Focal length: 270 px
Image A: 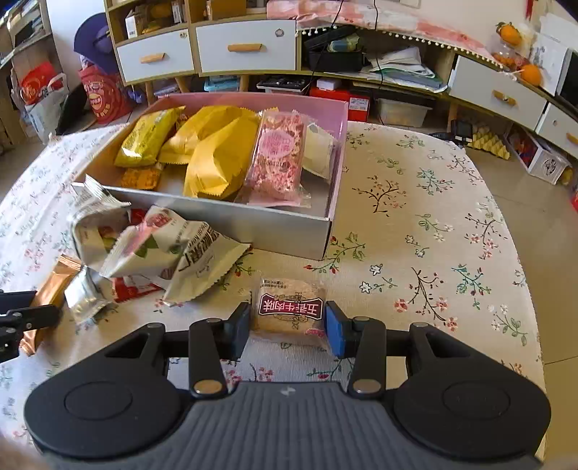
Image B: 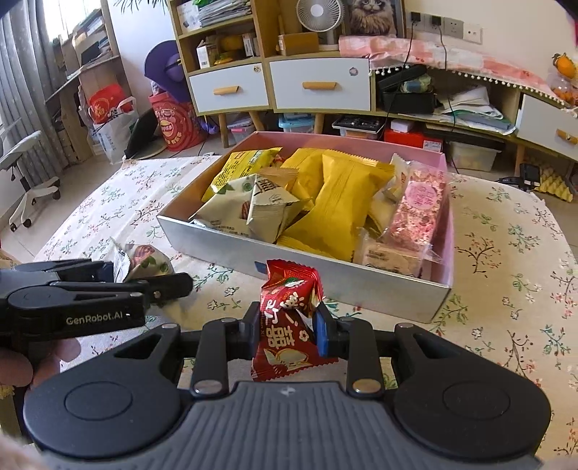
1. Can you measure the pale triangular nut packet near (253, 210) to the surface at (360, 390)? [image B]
Somewhere around 0.155 m.
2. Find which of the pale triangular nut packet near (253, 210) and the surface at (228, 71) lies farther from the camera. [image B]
That's the surface at (228, 71).
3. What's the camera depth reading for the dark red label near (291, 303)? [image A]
Somewhere near 0.131 m.
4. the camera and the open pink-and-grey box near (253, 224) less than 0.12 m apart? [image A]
No.
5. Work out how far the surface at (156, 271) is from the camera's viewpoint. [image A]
About 0.153 m.
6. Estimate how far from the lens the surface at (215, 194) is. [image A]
Somewhere near 0.180 m.
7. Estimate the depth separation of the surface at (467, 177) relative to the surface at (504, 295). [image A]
Close to 0.097 m.
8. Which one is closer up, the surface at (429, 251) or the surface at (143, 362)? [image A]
Going with the surface at (143, 362).
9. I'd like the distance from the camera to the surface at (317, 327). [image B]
Looks like 0.114 m.
